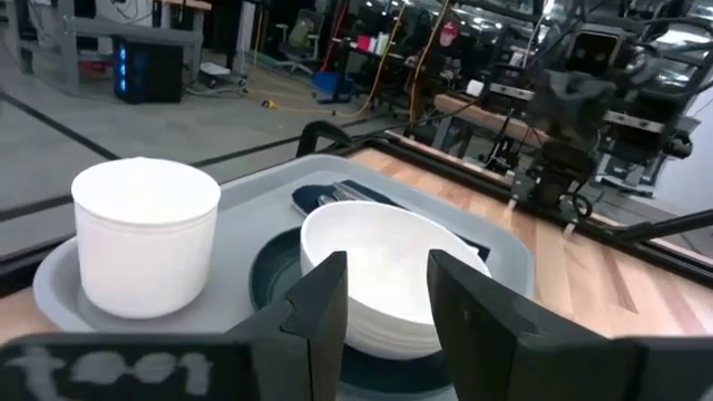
1. Can you tell me how I should move the hand, sideways, vertically and forward or back, to get to the dark teal plate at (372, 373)?
left 0.0 inches, down 5.3 inches, forward 3.6 inches
2. Fingertips to the tray at (265, 216): how far?
13.0 inches
